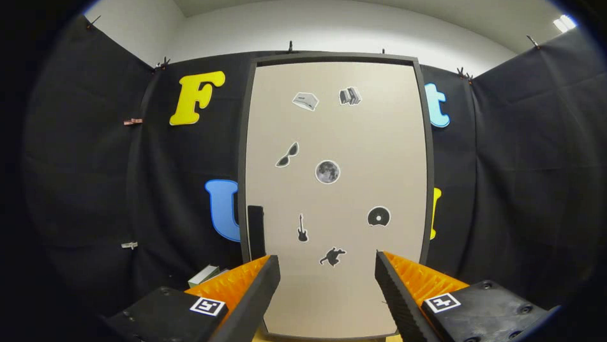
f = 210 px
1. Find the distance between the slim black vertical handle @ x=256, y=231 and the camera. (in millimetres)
Around 380 mm.
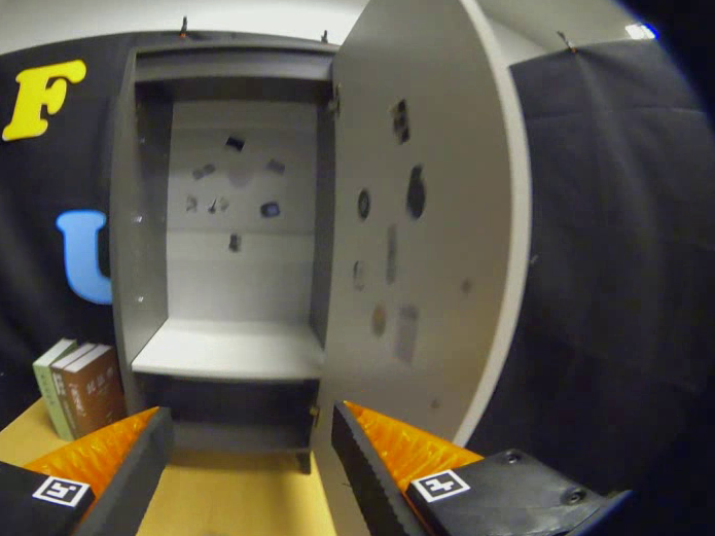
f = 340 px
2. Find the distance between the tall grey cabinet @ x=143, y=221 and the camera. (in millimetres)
Around 499 mm.
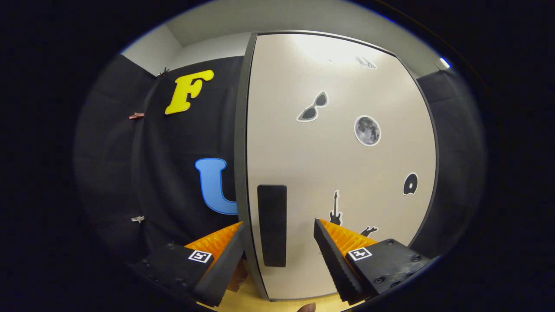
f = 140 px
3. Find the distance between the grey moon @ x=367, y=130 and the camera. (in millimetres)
Around 163 mm.
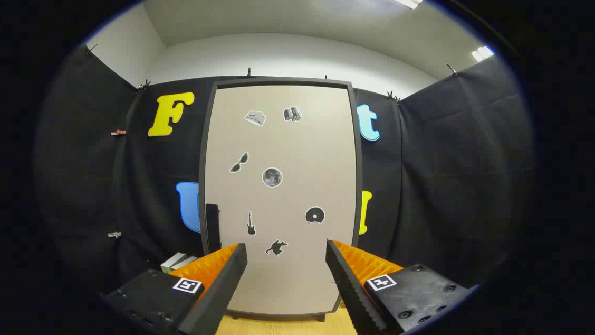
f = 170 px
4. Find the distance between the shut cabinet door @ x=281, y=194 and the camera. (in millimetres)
Around 369 mm.
